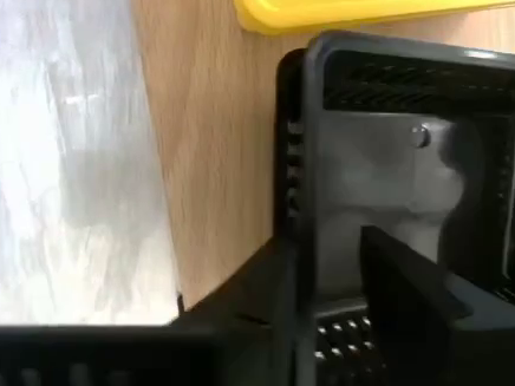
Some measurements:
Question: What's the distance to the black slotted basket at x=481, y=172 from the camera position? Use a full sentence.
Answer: The depth of the black slotted basket at x=481, y=172 is 0.198 m.

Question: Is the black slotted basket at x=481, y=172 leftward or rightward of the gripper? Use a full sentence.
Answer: In the photo, the black slotted basket at x=481, y=172 is found to the right of the gripper.

